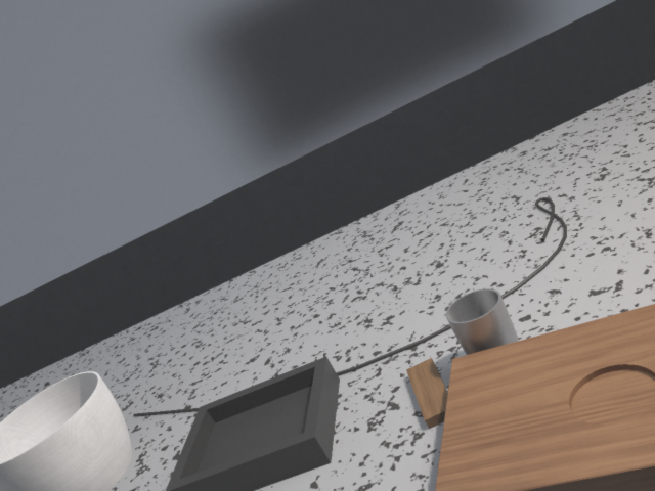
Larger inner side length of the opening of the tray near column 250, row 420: 4 inches
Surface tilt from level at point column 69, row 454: 86 degrees
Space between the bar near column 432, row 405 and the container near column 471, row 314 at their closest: 1 inch
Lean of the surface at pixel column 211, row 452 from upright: 89 degrees
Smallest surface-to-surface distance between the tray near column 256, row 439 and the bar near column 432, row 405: 2 inches
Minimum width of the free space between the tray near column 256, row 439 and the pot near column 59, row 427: 3 inches
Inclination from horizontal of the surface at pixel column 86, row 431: 87 degrees
